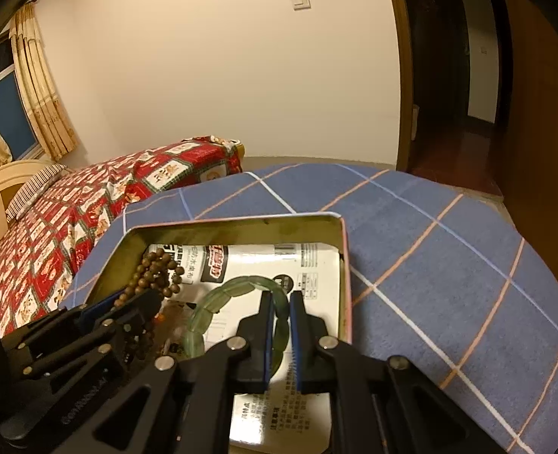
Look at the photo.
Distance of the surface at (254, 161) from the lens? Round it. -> about 152 cm
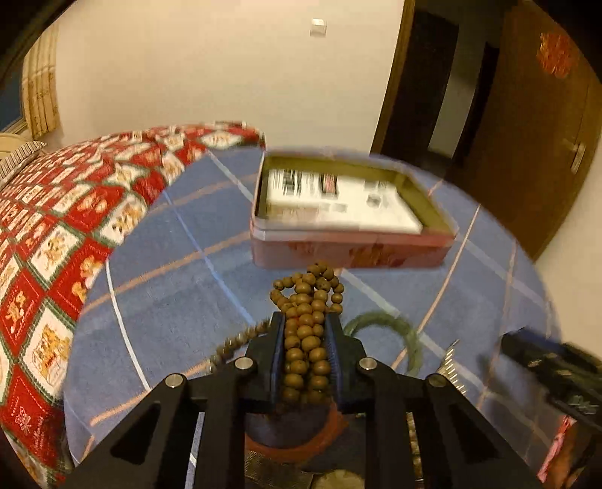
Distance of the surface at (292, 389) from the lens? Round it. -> about 9 cm
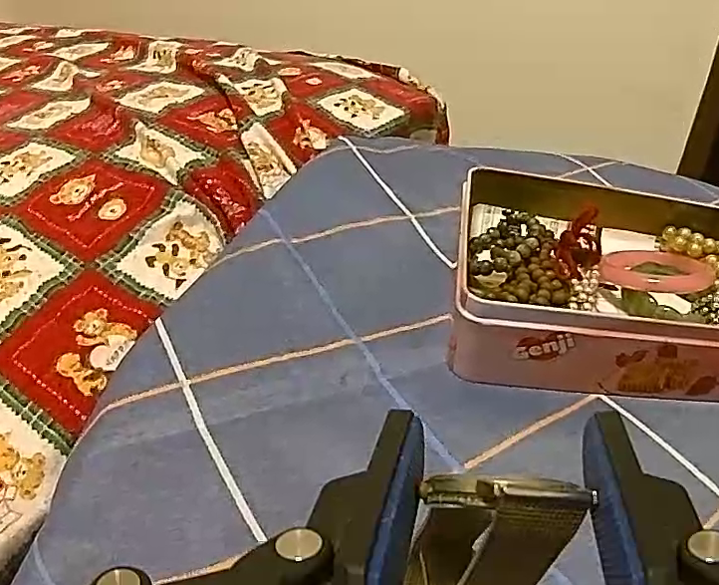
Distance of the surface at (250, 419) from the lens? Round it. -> about 26 cm
